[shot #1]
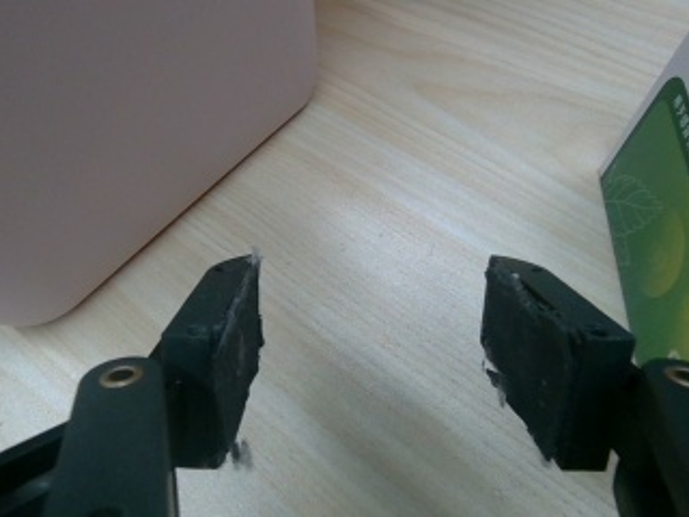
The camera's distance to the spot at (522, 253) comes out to fifteen centimetres.
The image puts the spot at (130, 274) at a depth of fifteen centimetres.
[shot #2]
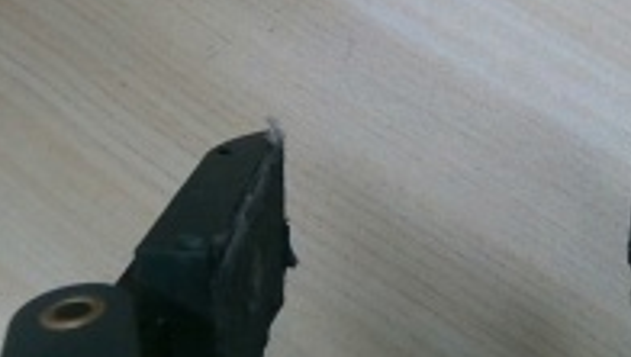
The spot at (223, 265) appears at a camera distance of seven centimetres.
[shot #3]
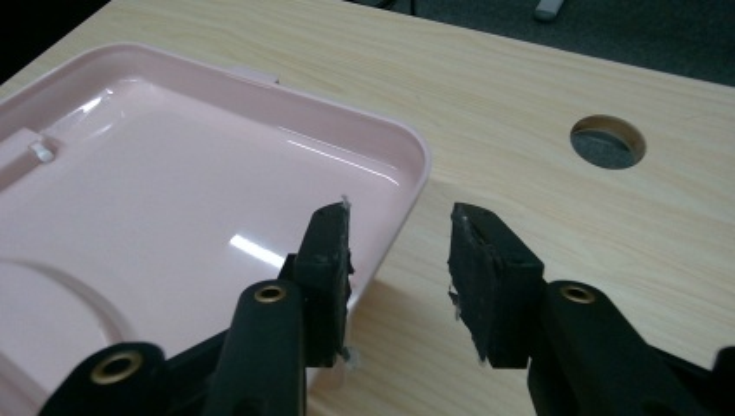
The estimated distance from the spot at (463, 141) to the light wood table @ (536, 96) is seven centimetres.
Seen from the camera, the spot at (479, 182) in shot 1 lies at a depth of sixteen centimetres.
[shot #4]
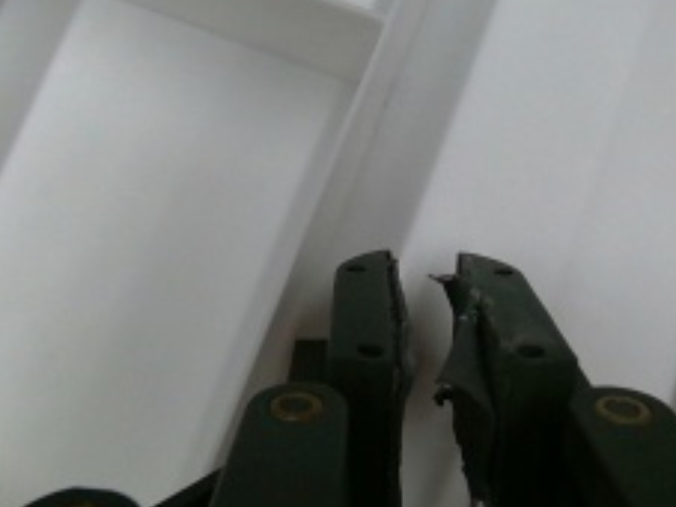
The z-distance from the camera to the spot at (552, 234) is fifteen centimetres.
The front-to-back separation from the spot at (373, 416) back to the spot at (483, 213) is seven centimetres.
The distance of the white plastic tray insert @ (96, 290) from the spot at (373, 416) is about ten centimetres.
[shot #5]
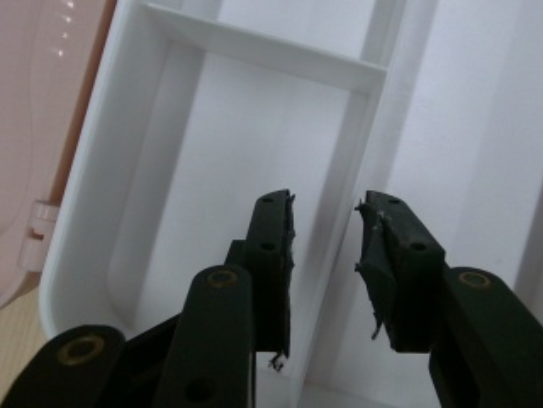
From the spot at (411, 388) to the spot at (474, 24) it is seventeen centimetres.
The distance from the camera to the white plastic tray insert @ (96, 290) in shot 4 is fifteen centimetres.
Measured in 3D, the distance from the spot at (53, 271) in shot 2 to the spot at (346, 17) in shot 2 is seven centimetres.
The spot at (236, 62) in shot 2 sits fifteen centimetres from the camera.
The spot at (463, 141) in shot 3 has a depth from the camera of twenty-eight centimetres.
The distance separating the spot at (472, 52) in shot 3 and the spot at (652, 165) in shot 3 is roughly seventeen centimetres.
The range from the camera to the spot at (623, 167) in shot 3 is twenty-six centimetres.
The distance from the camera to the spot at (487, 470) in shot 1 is twelve centimetres.
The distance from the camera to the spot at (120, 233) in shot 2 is fourteen centimetres.
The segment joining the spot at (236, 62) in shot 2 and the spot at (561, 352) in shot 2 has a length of eight centimetres.
